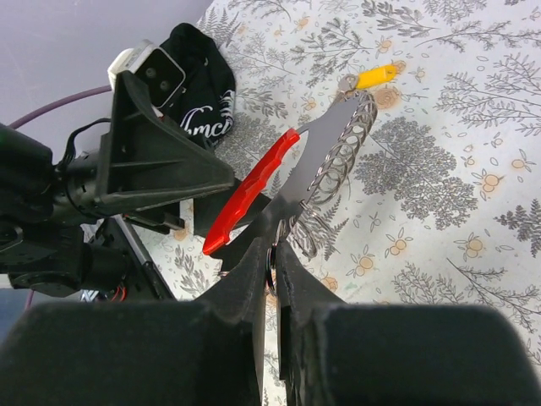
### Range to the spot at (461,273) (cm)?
Approximately 27.7 centimetres.

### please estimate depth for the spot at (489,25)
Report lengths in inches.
Depth: 13.0 inches.

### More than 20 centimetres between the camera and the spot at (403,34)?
Yes

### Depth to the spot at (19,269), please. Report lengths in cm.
Roughly 34.4 centimetres from the viewpoint.

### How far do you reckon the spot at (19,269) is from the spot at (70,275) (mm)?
Estimated: 51 millimetres.

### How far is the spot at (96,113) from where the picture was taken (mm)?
Looks like 632 millimetres.

